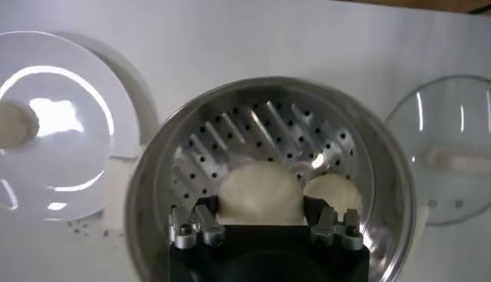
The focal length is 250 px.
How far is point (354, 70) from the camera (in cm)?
44.0
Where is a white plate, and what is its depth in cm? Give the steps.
Location: (57, 80)
Edges: (69, 41), (69, 219)
Span in the image = 219 − 41 = 178 px
True span ≈ 31.4 cm
Depth = focal length × true span ÷ span in the image = 250 × 31.4 ÷ 178 = 44.1 cm
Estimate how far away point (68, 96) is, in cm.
42.5
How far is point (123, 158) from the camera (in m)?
0.260
